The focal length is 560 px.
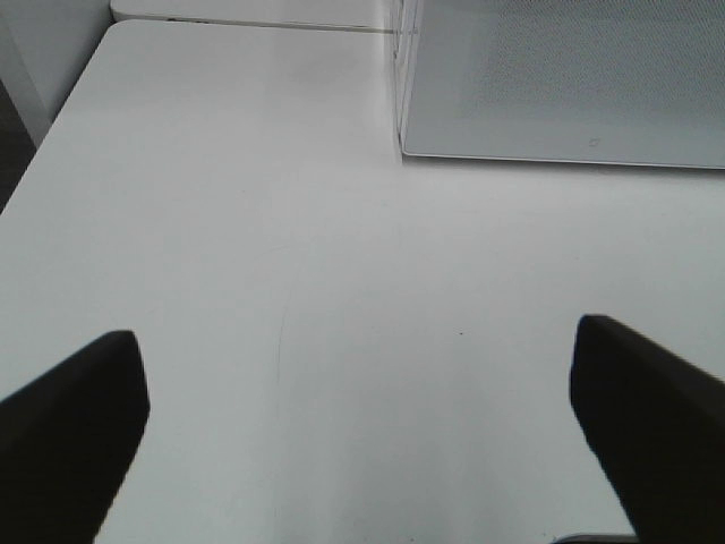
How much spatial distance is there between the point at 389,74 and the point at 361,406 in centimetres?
40.6

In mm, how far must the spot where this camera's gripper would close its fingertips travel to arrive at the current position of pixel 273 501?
255

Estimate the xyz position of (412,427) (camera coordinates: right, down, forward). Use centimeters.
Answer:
(3.5, 12.0, 37.4)

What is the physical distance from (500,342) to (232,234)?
0.774 ft

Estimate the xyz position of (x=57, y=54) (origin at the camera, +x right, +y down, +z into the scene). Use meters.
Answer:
(-0.312, -0.198, 0.582)

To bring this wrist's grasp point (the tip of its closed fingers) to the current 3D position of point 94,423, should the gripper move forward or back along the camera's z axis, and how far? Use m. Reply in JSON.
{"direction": "back", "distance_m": 0.022}

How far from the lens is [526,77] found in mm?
468

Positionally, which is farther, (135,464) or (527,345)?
(527,345)

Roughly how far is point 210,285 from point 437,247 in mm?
191

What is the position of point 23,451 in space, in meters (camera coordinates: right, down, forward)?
(-0.047, 0.028, 0.078)

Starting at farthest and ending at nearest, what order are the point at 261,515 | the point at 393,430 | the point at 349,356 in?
1. the point at 349,356
2. the point at 393,430
3. the point at 261,515

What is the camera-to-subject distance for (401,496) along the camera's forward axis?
34.5cm

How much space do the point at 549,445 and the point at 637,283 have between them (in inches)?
6.70

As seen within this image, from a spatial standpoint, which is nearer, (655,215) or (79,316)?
(79,316)

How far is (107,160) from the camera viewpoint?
52.8 cm

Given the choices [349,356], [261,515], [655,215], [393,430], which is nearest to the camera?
[261,515]

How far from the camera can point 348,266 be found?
1.508 feet

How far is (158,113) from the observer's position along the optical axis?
57.7 centimetres

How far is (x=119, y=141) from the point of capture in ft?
1.793

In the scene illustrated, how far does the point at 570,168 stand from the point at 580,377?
0.471 metres

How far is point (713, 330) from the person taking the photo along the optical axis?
0.437m

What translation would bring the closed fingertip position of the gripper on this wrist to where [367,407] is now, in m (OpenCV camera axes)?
(0.005, 0.077, 0.260)

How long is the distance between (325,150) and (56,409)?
482 mm

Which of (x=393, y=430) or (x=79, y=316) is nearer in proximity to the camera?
(x=393, y=430)

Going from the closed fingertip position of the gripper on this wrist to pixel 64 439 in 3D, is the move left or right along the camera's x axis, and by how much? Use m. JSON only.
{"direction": "left", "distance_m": 0.047}

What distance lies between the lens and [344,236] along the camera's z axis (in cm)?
48.1

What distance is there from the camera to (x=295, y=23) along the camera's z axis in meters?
0.703
